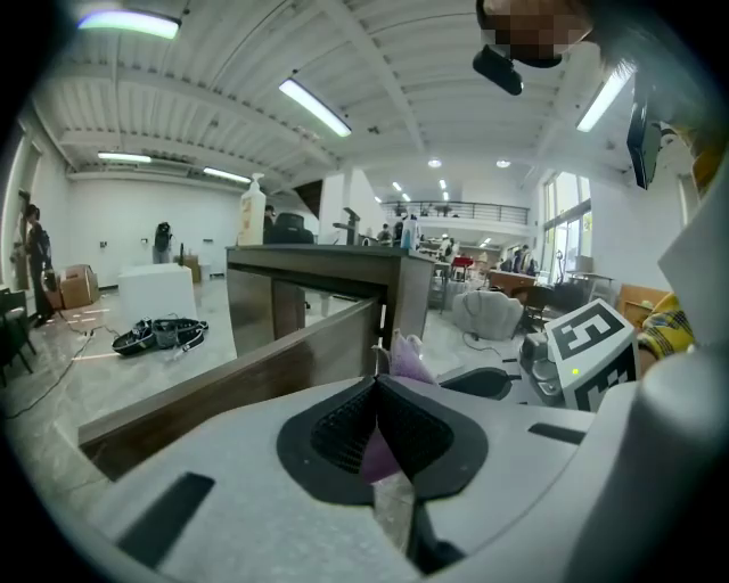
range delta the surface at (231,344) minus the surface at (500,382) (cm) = 101.8
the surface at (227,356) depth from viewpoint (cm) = 98.8
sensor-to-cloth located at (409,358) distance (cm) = 14.9
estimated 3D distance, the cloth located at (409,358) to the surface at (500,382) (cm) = 9.9
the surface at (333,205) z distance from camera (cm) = 398.5
